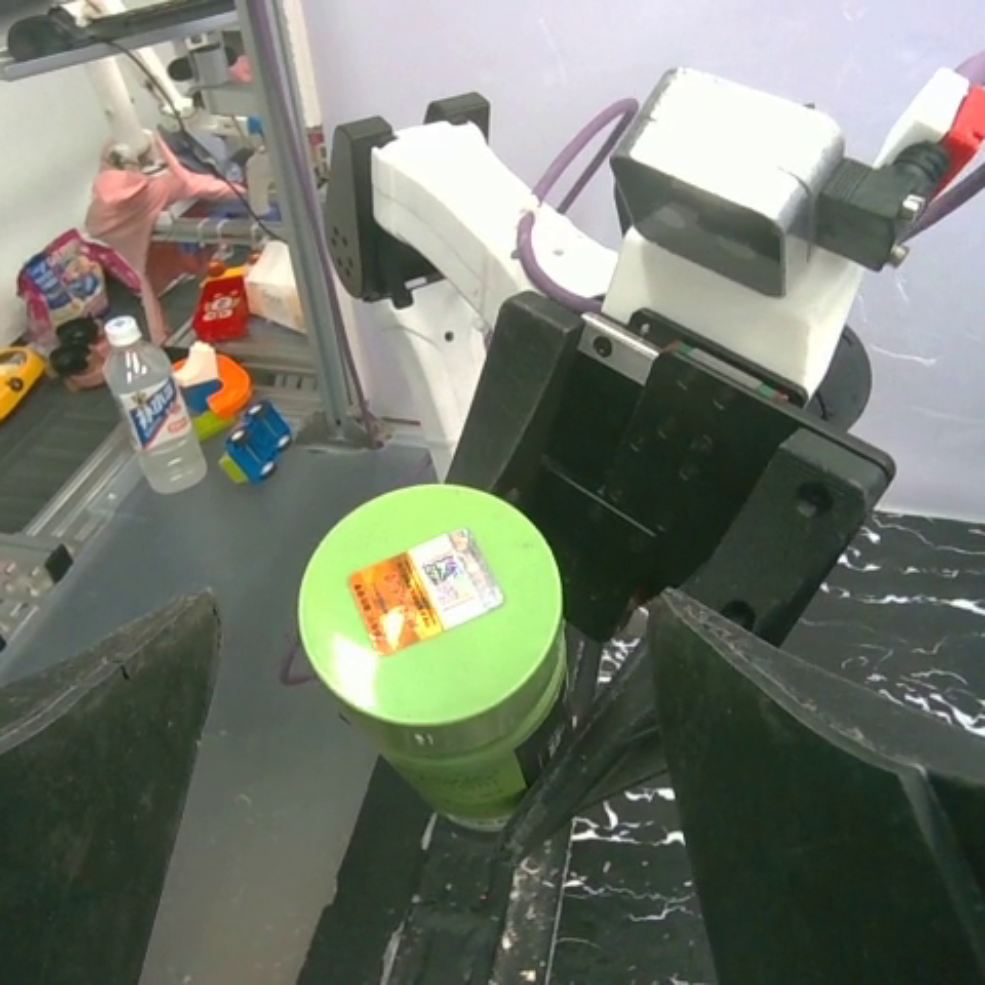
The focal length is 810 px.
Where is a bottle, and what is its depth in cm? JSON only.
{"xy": [138, 370], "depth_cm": 80.5}
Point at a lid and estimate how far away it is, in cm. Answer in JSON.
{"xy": [448, 678], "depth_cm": 13.8}
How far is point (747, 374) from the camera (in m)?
0.195
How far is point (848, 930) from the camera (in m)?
0.077
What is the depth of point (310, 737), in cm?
65.1
